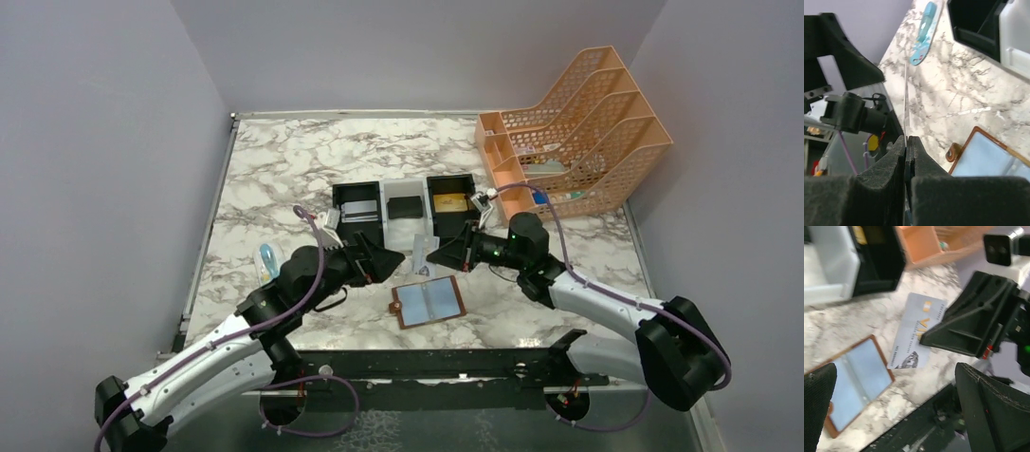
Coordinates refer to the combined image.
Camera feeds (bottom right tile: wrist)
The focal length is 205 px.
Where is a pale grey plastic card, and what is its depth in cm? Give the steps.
Pixel: (916, 336)
Edges: (906, 368), (928, 296)
Apparent size = sqrt((928 - 906)^2 + (368 - 296)^2) = 75 px
Physical size: about 8.5 cm
Distance from the camera = focal length * physical size / apparent size = 205 * 8.5 / 75 = 23.2 cm
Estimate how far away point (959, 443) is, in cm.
54.0
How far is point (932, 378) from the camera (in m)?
0.51
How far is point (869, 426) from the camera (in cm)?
34.8
